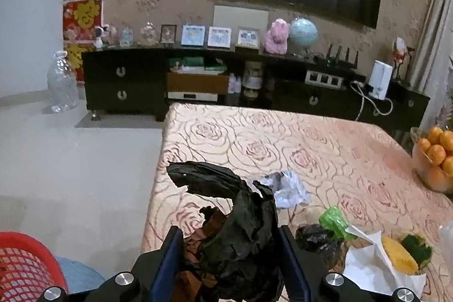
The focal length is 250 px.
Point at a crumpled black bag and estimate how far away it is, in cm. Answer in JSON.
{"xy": [248, 247], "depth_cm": 9.9}
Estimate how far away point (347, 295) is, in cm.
6.5
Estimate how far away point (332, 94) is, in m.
1.33
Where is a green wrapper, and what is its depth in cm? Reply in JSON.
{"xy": [336, 220], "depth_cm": 29.7}
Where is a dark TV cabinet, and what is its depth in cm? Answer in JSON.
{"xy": [131, 86], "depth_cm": 126.8}
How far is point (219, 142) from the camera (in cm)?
49.1
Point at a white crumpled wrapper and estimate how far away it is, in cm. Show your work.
Position in the image: (286, 184)
Endpoints: (273, 172), (285, 209)
Size in pixels = √((285 - 273)² + (209 - 172)²) = 39 px
True size ≈ 5.4 cm
Distance from the camera = focal length · true size / size in pixels = 250 · 5.4 / 39 = 34.6 cm
